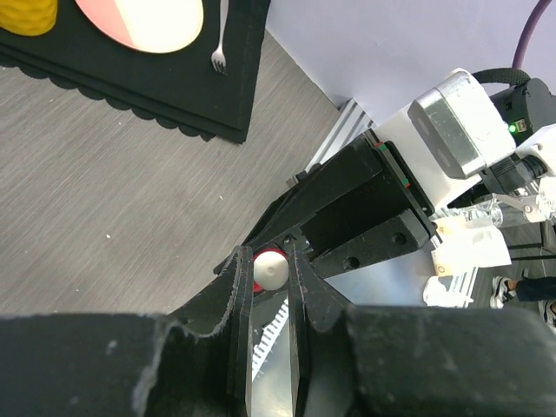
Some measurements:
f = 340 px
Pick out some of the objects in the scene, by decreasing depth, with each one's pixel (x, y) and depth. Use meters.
1. silver fork: [218, 59], 0.614 m
2. black placemat: [182, 89], 0.569 m
3. pink plate: [158, 26], 0.563 m

